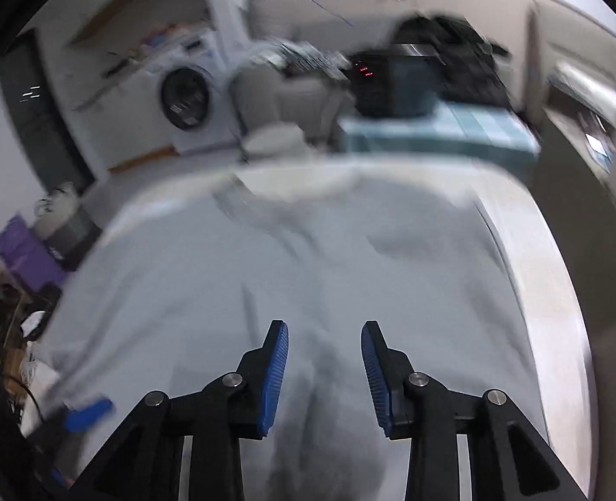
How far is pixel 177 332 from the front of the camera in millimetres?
230

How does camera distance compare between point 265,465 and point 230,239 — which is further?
point 230,239

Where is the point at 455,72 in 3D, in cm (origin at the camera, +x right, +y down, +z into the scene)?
(53.6, -68.1, 71.3)

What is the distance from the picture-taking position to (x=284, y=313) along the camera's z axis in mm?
228

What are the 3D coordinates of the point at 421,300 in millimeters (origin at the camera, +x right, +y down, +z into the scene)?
(97, 42, 209)

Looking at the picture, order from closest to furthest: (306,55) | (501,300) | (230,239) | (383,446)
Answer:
(383,446) → (501,300) → (230,239) → (306,55)

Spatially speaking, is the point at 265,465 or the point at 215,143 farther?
the point at 215,143

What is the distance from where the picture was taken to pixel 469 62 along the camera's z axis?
688 millimetres

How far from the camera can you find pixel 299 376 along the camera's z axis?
0.181m

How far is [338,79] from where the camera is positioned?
43.31 inches

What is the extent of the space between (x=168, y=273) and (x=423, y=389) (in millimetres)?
307

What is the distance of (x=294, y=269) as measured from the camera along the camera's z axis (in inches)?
10.31

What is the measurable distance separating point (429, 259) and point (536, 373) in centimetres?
15.0

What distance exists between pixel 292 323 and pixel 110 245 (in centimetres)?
37.9

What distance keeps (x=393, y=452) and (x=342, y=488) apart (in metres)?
0.042

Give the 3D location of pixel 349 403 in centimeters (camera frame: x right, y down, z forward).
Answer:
(2.7, 10.4, 15.9)

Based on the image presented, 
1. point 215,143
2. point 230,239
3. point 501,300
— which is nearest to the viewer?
point 501,300

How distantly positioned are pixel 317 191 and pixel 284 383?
0.800 feet

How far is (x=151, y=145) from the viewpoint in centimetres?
214.9

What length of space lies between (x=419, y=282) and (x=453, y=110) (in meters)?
0.816

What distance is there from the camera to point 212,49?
1.372m

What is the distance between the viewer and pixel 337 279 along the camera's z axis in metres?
0.242

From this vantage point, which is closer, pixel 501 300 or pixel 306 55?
pixel 501 300
